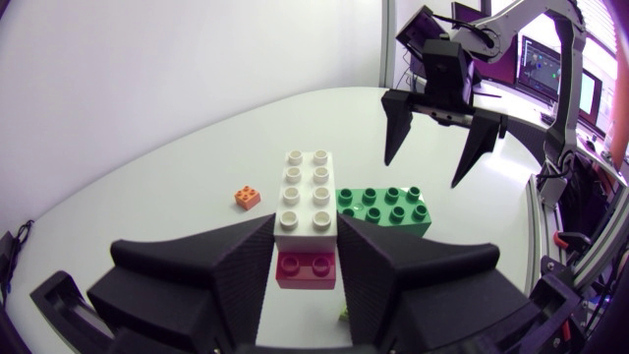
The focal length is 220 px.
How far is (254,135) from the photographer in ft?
1.95

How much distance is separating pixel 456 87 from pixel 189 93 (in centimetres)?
67.2

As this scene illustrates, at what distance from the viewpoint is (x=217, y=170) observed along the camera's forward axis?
1.501 feet

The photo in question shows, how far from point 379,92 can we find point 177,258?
3.248 feet

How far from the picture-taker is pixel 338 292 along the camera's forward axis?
228mm

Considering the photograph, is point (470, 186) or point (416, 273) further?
point (470, 186)

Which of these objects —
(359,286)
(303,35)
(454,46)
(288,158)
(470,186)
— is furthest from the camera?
(303,35)

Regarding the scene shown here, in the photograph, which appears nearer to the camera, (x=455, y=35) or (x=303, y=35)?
(x=455, y=35)

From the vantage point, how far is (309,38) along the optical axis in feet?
2.79

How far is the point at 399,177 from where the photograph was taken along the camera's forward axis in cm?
40.9

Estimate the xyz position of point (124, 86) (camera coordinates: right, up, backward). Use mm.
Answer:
(-491, 202, -438)

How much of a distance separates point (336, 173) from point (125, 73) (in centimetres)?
60.6

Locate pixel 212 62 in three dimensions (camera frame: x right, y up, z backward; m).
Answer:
(-0.289, 0.308, -0.617)

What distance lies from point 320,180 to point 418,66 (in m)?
1.45

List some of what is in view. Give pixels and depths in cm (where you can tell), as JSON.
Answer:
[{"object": "green brick", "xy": [382, 206]}, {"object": "red brick", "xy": [307, 270], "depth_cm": 10.5}, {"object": "white brick", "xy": [307, 192], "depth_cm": 12.3}]

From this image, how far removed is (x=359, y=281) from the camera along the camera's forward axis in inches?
2.60

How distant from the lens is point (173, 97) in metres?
0.57

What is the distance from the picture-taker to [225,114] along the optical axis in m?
0.73
